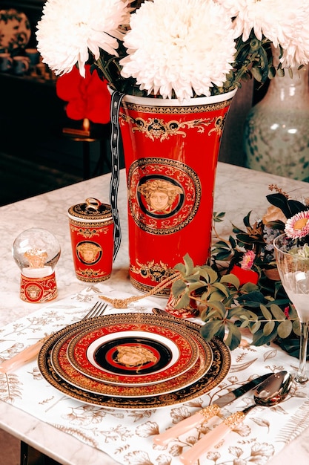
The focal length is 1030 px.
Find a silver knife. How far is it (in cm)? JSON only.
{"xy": [207, 411], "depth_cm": 148.0}
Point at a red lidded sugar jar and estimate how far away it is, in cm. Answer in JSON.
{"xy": [92, 240], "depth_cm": 188.2}
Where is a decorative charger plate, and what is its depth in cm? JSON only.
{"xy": [138, 401], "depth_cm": 149.1}
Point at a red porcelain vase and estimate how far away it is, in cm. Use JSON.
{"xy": [170, 181], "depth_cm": 178.6}
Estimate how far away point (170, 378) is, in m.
1.540
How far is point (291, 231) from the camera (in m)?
1.646
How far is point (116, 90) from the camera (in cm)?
175.9
